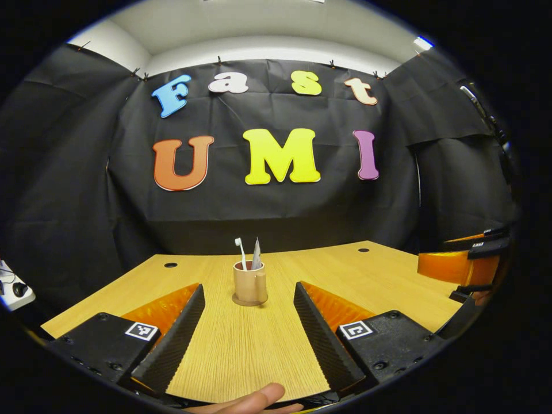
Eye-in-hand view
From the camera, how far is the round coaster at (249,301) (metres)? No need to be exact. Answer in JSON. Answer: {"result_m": 0.37}
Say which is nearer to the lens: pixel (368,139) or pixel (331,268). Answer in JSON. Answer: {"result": "pixel (331,268)"}
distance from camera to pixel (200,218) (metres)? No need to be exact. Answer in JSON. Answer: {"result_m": 0.71}
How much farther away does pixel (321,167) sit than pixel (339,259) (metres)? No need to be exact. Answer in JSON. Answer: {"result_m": 0.17}
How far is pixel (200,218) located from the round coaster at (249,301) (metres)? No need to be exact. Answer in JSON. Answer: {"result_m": 0.47}
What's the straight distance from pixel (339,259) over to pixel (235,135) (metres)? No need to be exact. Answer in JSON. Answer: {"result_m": 0.75}
